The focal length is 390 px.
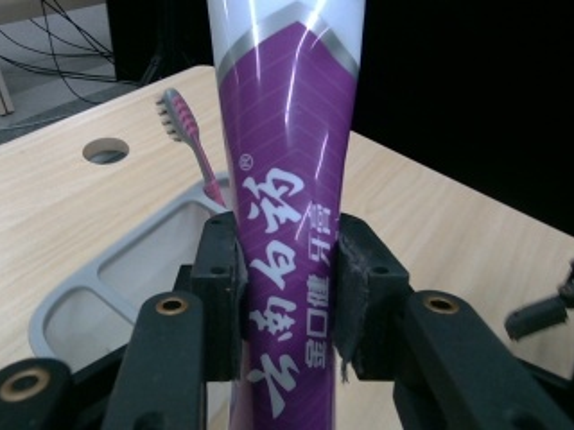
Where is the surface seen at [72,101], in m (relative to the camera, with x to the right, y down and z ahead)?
(-0.889, -0.473, 1.533)

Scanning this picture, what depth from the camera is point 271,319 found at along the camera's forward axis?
0.076 metres

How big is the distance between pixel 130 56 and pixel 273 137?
169.7 centimetres

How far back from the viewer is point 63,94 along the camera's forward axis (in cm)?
155.4

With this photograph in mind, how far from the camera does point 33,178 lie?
0.363 metres

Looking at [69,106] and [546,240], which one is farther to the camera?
[69,106]

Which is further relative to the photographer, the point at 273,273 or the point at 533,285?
the point at 533,285

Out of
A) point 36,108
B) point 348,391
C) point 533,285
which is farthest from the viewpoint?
point 36,108

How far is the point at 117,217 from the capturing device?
0.348 metres

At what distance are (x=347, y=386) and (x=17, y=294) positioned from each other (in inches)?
9.99

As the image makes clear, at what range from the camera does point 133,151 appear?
41.8 cm

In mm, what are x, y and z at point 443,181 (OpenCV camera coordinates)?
(181, -39, 471)

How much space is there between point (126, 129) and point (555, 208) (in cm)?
86.0

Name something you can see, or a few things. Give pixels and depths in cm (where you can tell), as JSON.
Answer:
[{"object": "tray", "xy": [104, 287], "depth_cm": 17.2}, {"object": "toothbrush", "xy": [191, 135]}, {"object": "tube", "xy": [289, 180], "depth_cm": 7.1}]

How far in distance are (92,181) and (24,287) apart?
0.424 ft

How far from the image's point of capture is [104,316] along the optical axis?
17.2cm

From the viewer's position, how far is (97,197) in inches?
14.17

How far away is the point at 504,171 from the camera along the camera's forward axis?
0.868 m
